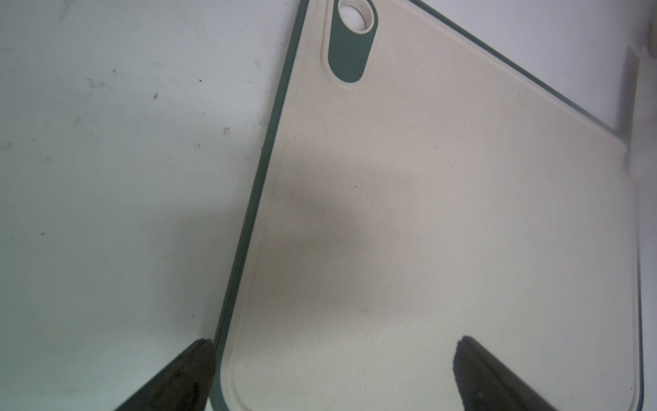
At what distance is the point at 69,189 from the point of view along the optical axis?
11.8 centimetres

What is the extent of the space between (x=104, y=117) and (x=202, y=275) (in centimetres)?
8.6

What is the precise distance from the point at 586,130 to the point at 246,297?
1.196ft

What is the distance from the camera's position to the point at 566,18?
27.4cm

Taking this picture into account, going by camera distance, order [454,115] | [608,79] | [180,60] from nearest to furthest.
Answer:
[180,60]
[454,115]
[608,79]

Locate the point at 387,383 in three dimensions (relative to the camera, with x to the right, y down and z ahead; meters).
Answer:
(0.038, 0.105, 0.154)

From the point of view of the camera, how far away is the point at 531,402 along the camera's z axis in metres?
0.061

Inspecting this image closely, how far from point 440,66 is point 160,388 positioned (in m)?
0.240

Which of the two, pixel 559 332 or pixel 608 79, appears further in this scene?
pixel 608 79

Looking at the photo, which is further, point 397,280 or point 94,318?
point 397,280

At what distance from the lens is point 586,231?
0.237 metres

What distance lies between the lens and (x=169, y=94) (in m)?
0.135

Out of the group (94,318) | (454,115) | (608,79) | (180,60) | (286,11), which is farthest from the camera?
(608,79)

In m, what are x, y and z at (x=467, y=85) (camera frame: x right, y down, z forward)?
(0.117, -0.094, 0.206)

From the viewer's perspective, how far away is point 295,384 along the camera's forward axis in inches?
5.43

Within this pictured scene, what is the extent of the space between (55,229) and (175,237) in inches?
1.83

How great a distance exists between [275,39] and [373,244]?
0.135m

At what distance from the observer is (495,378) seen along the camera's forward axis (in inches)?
2.79

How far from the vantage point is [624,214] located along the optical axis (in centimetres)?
26.4

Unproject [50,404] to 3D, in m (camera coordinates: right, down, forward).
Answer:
(-0.116, 0.078, 0.108)

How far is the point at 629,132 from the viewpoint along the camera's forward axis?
0.957 feet

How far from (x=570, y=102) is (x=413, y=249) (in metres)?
0.248
